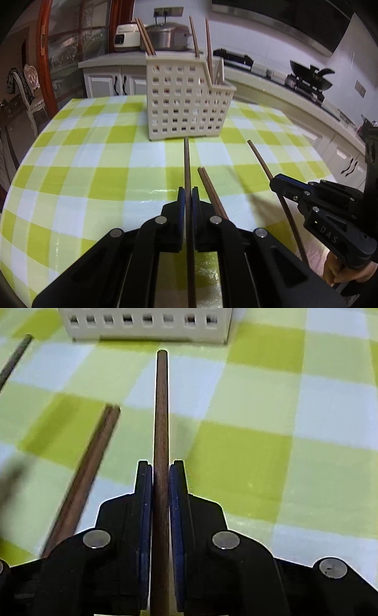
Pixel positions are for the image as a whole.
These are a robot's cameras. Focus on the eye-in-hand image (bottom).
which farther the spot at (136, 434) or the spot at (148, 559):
the spot at (136, 434)
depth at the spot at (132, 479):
192 mm
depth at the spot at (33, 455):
208 mm
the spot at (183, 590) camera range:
76 mm
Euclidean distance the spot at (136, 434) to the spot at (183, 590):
147 mm
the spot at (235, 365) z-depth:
241 mm
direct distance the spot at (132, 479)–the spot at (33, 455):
72 mm
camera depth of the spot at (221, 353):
250 mm
